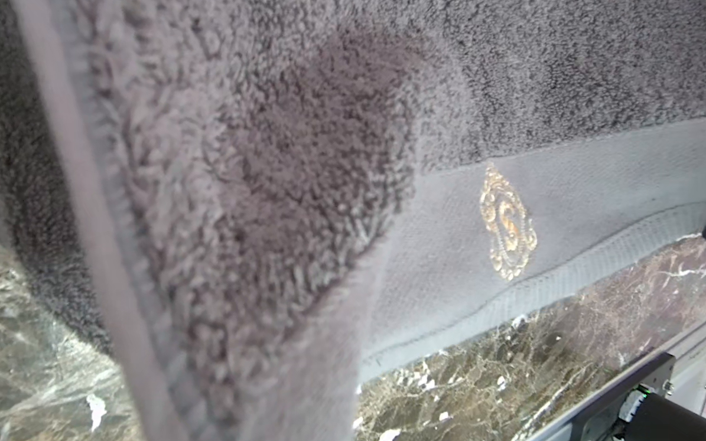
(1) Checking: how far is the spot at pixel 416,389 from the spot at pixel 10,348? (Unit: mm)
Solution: Estimated: 239 mm.
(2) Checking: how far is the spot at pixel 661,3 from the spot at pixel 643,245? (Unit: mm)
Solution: Estimated: 118 mm.
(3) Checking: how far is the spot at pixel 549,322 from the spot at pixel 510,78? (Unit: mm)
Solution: Estimated: 275 mm.
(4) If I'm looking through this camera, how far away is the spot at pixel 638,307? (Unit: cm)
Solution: Somewhere near 49.7 cm.
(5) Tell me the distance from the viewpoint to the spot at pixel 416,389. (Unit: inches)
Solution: About 11.2 in from the camera.
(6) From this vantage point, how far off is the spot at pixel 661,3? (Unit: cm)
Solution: Maybe 19.5 cm.
